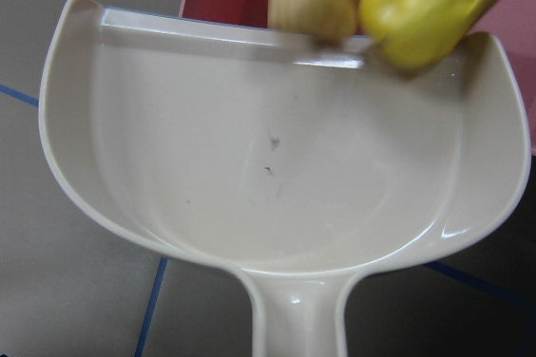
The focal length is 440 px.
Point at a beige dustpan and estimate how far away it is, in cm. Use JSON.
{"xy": [296, 177], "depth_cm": 24.0}
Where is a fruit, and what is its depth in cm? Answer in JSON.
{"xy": [428, 9], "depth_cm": 22.2}
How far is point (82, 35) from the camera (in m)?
0.241
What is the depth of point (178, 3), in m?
0.495
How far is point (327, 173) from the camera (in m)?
0.242
